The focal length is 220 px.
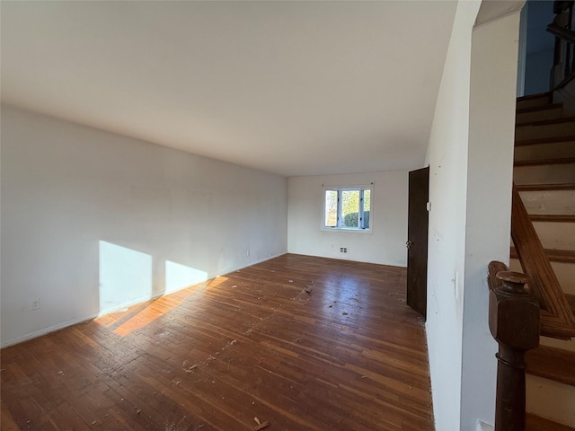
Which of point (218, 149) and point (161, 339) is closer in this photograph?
point (161, 339)

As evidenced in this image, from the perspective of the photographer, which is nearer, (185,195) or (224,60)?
(224,60)

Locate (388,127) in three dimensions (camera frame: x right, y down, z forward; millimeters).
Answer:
(1198, -1039, 2646)

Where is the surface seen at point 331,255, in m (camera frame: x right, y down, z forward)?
(1.25, 1.13, 6.28)

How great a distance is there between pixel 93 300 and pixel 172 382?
6.02ft

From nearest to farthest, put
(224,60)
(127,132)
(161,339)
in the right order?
(224,60) < (161,339) < (127,132)

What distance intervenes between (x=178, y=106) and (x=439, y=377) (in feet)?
9.61

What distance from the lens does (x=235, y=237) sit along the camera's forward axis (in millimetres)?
5031

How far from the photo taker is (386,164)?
15.9 feet

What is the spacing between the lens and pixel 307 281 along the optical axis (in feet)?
14.4

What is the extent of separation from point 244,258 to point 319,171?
2907 millimetres

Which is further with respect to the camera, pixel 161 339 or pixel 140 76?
pixel 161 339

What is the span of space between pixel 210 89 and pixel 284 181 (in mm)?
5024

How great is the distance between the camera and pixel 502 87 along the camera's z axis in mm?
696

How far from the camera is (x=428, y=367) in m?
2.01

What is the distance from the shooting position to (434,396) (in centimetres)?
161

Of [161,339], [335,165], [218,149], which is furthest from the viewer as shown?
[335,165]

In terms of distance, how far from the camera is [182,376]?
1896 millimetres

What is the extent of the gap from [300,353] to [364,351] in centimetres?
64

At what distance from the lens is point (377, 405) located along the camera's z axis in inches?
64.0

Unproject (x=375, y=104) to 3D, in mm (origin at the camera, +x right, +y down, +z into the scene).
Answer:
(817, -1024, 2061)

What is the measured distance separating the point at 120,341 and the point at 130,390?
835mm

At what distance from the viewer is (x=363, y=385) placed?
1.81 meters
